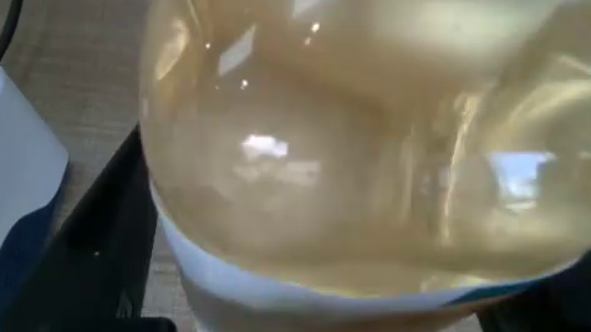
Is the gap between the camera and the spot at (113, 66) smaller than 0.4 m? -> Yes.
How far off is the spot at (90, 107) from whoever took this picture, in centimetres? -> About 18.4 cm.
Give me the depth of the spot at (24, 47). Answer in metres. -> About 0.190 m.
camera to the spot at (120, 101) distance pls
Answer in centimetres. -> About 18.9 cm.
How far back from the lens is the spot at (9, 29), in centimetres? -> About 18.9 cm.
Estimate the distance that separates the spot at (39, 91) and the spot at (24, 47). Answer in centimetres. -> About 2.9 cm.
